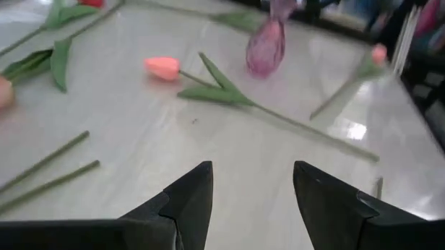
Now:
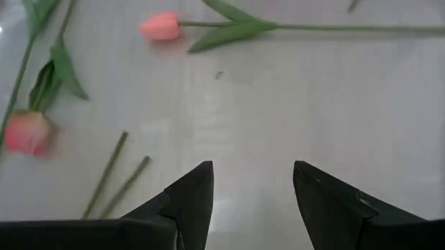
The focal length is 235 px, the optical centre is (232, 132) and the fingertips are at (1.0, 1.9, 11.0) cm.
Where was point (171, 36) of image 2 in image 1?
[168, 77]
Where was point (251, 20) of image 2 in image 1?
[236, 92]
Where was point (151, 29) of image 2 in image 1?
[154, 65]
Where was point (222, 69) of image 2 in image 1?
[198, 118]
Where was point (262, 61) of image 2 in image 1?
[234, 125]
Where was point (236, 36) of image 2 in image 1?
[220, 98]
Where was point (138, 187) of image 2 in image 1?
[72, 186]
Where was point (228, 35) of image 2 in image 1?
[214, 95]
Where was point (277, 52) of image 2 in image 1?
[248, 122]
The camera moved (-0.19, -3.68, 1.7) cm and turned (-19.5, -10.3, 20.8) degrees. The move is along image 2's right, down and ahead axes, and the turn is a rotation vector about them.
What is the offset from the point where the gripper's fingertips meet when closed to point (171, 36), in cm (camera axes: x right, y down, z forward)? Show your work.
In image 1: (168, 77)
Lens distortion: small
With the camera's turn undone = (168, 77) rotated by (19.5, 10.3, -20.8) degrees = (174, 11)
Disparity in y = 11 - 36 = -25 px
Pixels from centre = 11 - 132 = -121 px
Depth = (focal length × move down - pixels from centre × move ahead) / disparity = (235 × (-3.68) - (-121) × 1.7) / (-25) = (-864.8 - (-205.7)) / (-25) = -659.1 / (-25) = 26.4 cm
Right of the camera = (x - centre x) × depth / focal length = (171 - 232) × 26.4 / 235 = -6.9 cm
Down from the camera = (y - centre y) × depth / focal length = (36 - 132) × 26.4 / 235 = -10.8 cm
Offset = (right, down, depth) - fingertips = (-6.9, -10.8, 26.4) - (1.0, 1.9, 11.0) = (-7.9, -12.7, 15.4) cm
If I closed now, would that point be between the fingertips? no
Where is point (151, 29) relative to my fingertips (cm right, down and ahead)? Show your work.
In image 1: (154, 65)
Lens distortion: small
With the camera's turn undone = (154, 65) rotated by (19.5, 10.3, -20.8) degrees = (155, 4)
Disparity in y = 4 - 29 = -25 px
Pixels from centre = 4 - 132 = -128 px
Depth = (focal length × move down - pixels from centre × move ahead) / disparity = (235 × (-3.68) - (-128) × 1.7) / (-25) = (-864.8 - (-217.6)) / (-25) = -647.2 / (-25) = 25.9 cm
Right of the camera ≈ -9.0 cm
Down from the camera ≈ -11.5 cm
Offset = (right, down, depth) - fingertips = (-9.0, -11.5, 25.9) - (1.0, 1.9, 11.0) = (-10.0, -13.4, 14.9) cm
If I closed now, would that point be between the fingertips? no
